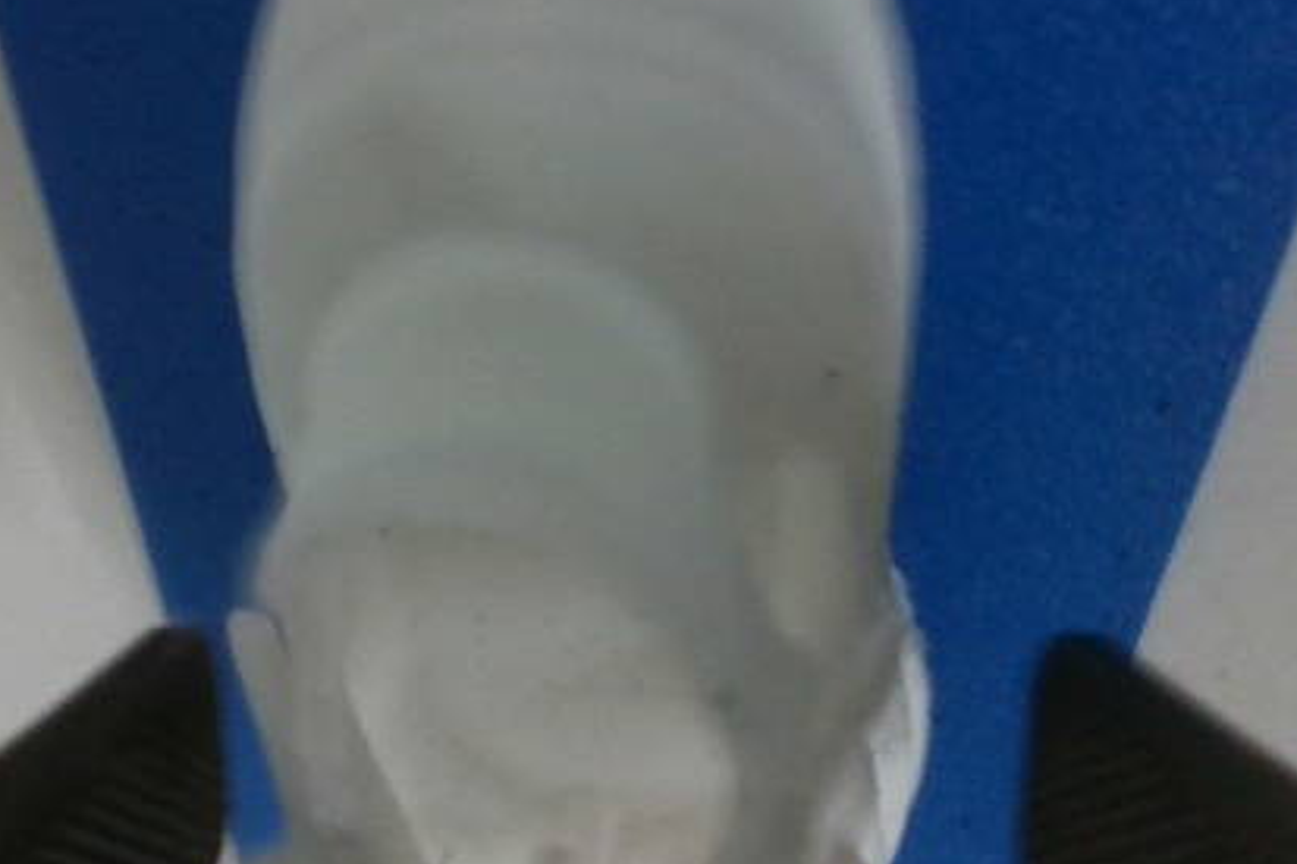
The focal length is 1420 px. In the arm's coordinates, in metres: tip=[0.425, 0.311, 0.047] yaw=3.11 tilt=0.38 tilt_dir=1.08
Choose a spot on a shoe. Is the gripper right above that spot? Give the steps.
Shoe: at (576, 422)
Going straight down, the gripper lands at: (647, 623)
Offset right in the image ≈ -0.008 m
Offset up in the image ≈ 0.014 m
Image right, in the arm's axes = (cos(yaw), sin(yaw)) = (cos(3.11), sin(3.11)) = (-1.000, 0.032)
Image up, in the arm's axes = (-sin(yaw), cos(yaw)) = (-0.032, -1.000)
Move = offset right · image right + offset up · image up = -0.008 · (-1.000, 0.032) + 0.014 · (-0.032, -1.000) = (0.008, -0.014) m
Target = tip + move = (0.425, 0.311) + (0.008, -0.014) = (0.433, 0.297) m
Distance to move = √(0.008² + (-0.014)²) = 0.016 m
Lined up (within 0.02 m)? 0.016 < 0.02, so yes
